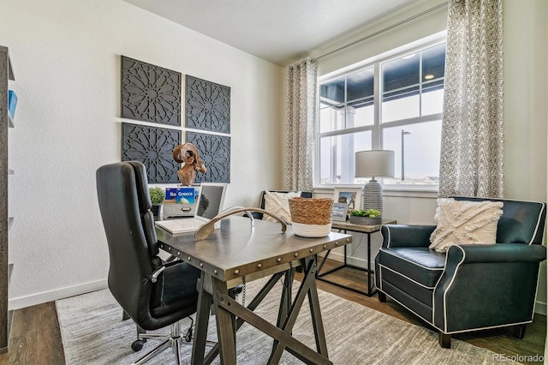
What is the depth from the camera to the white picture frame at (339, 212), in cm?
297.3
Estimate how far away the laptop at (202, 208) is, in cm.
150.9
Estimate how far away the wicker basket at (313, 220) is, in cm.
121.7
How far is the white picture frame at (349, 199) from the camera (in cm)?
304.9
